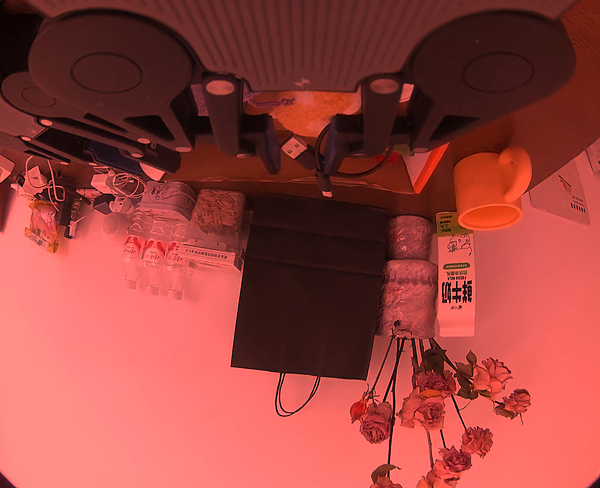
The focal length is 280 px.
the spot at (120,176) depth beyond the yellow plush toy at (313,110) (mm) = 279
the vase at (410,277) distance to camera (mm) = 488
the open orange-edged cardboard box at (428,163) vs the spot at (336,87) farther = open orange-edged cardboard box at (428,163)
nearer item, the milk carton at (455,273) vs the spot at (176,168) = spot at (176,168)
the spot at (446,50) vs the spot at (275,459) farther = spot at (275,459)
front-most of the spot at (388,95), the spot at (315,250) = spot at (388,95)
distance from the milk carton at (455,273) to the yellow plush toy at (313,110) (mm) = 396
